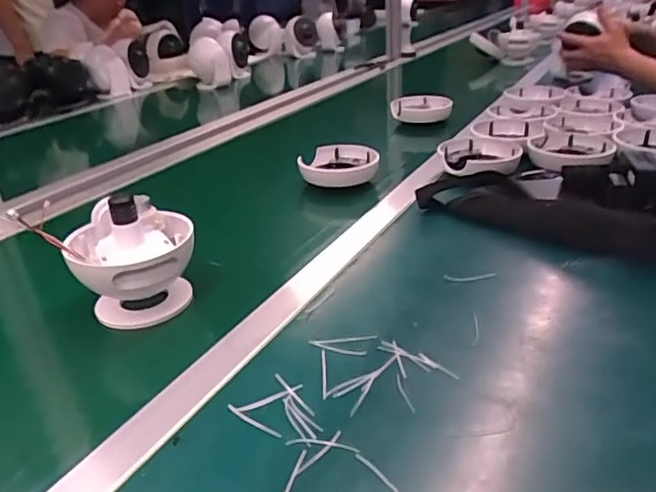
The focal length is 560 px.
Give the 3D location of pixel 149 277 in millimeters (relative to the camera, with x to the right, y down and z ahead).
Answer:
(-161, 29, 504)

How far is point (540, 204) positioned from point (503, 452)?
377 mm

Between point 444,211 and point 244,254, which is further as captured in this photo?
point 244,254

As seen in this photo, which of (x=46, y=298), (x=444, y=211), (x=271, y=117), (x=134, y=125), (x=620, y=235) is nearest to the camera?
(x=620, y=235)

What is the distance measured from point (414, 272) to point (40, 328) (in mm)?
603

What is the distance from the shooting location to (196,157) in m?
1.056

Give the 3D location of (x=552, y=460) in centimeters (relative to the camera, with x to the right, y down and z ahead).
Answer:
(14.4, 13.7, 35.7)

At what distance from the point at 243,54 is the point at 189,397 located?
145.1cm

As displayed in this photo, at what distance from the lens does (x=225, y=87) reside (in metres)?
1.642

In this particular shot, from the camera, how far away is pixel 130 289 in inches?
19.76

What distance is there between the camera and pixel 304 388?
1.410ft

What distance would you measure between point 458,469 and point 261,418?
14.2 centimetres

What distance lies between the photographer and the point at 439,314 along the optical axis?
0.524m

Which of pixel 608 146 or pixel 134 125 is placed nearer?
pixel 608 146

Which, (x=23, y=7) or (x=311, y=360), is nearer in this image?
(x=311, y=360)

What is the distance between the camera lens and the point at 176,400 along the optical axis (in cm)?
42.6

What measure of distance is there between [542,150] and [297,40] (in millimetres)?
1524

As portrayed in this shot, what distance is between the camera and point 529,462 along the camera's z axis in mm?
358

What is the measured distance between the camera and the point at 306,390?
0.428m

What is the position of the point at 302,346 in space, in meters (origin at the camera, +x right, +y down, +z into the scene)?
(-0.022, 0.086, 0.477)

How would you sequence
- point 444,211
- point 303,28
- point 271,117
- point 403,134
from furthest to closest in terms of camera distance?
point 303,28 → point 271,117 → point 403,134 → point 444,211

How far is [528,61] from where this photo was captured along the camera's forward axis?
6.733 feet

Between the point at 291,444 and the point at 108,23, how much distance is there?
6.962 ft
